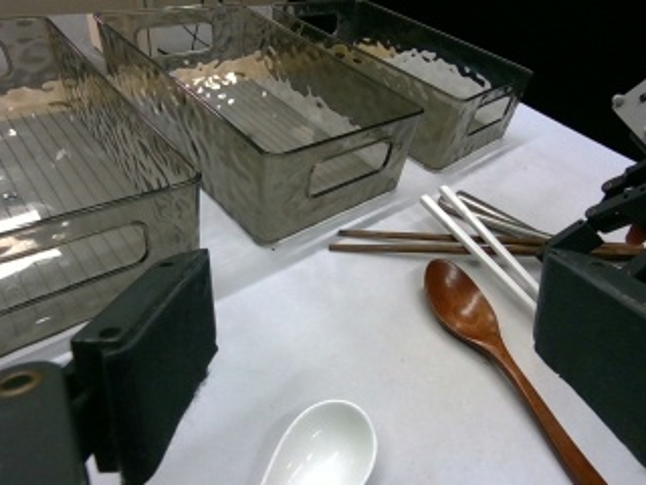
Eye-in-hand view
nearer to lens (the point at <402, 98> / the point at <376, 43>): The point at <402, 98>.
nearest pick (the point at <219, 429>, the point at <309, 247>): The point at <219, 429>.
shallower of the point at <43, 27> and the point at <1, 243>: The point at <1, 243>.
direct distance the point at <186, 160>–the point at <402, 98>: 7.5 inches.
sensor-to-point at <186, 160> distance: 9.6 inches.
